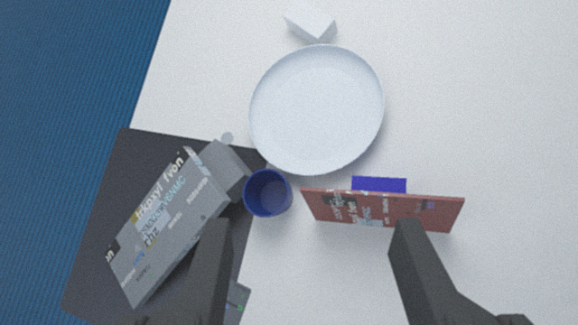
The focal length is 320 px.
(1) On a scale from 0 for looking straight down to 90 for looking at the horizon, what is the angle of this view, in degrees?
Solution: 22
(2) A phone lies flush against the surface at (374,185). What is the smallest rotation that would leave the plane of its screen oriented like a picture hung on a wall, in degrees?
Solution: 90
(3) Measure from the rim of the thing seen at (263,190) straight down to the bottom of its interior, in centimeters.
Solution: 4
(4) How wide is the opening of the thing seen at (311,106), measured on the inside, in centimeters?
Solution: 18
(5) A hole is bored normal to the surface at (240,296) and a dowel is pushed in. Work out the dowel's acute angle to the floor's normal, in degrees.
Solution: 0
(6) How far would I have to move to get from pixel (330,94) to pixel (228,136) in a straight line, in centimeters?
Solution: 16
